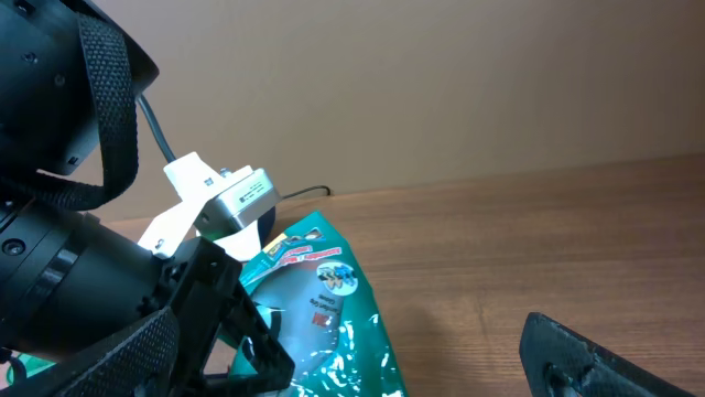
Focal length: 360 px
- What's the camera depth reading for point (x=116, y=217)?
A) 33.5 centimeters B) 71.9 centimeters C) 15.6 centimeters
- B
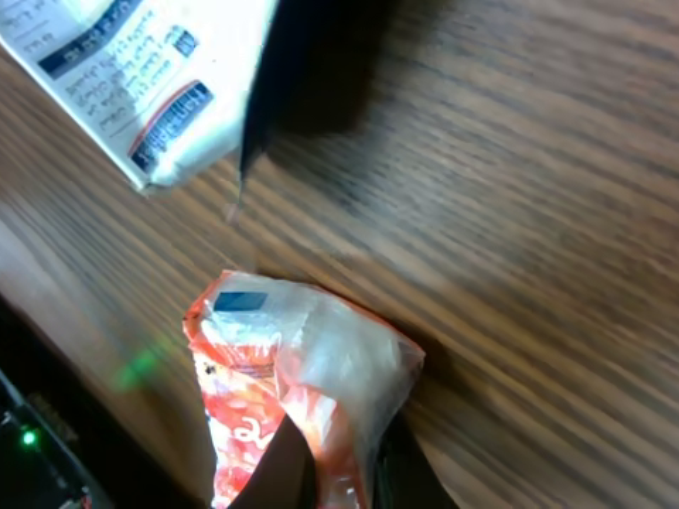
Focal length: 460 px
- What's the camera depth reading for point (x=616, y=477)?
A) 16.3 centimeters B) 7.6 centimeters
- B
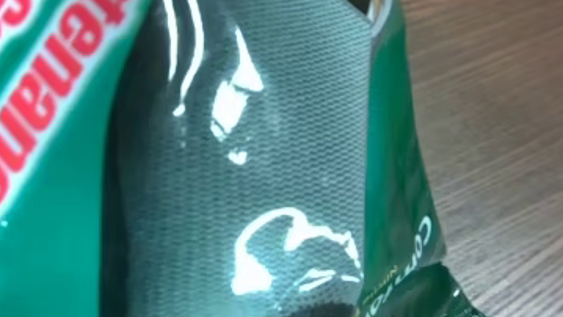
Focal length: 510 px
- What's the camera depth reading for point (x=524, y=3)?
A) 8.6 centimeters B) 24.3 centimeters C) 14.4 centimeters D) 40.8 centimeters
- B
